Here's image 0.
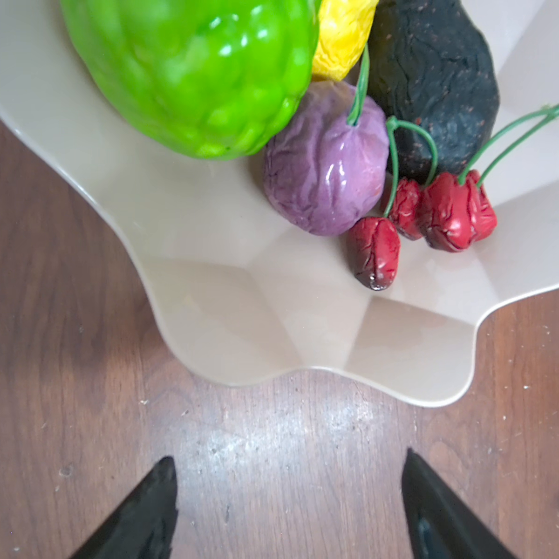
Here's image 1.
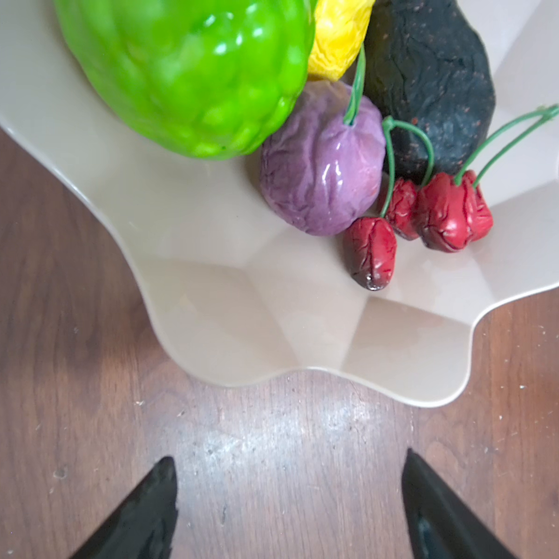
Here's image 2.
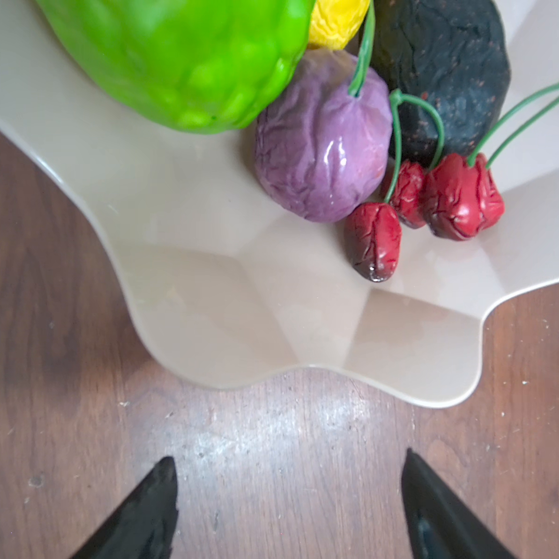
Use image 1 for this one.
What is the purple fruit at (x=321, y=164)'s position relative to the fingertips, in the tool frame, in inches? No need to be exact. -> Should be 0 inches right, 3 inches up and 3 inches forward.
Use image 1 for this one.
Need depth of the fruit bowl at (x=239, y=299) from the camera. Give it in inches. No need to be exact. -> The depth is 5 inches.
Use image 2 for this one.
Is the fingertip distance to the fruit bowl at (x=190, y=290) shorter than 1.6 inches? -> No.
